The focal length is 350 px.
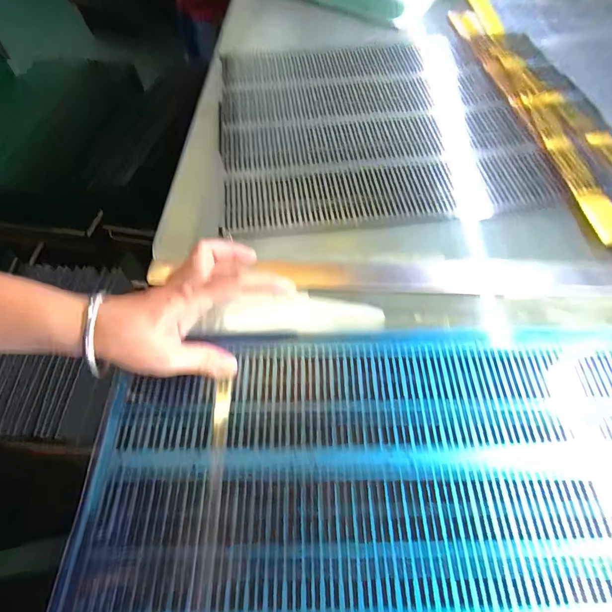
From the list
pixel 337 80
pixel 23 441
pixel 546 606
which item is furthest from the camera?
pixel 23 441

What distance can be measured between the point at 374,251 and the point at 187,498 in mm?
259

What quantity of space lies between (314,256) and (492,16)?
1.844ft

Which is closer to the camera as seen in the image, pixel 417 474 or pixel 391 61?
pixel 417 474

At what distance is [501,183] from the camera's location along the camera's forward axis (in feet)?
1.298

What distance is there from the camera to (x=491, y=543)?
0.743ft

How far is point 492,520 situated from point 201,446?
0.667 ft

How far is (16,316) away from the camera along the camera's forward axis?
0.764 feet

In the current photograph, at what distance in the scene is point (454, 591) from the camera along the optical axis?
0.701 ft

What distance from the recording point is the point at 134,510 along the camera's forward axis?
0.238 m

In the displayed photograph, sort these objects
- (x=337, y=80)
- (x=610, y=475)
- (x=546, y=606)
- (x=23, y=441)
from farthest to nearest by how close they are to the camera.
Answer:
(x=23, y=441), (x=337, y=80), (x=610, y=475), (x=546, y=606)

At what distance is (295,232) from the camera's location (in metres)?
0.361

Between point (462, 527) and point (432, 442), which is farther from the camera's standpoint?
point (432, 442)

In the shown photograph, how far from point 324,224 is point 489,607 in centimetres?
32.2

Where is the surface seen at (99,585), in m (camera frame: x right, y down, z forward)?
(-0.126, 0.170, 0.214)

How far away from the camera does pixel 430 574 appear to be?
21.8 cm

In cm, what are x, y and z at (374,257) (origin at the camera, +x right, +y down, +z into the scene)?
(6.7, -4.8, 34.2)

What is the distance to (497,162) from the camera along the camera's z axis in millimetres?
409

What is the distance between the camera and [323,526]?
231 millimetres

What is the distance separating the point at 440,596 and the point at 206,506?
0.156 metres

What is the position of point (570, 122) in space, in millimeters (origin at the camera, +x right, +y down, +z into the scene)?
(325, -226, 433)

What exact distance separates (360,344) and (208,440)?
0.457ft

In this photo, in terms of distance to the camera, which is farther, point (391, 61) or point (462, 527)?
point (391, 61)
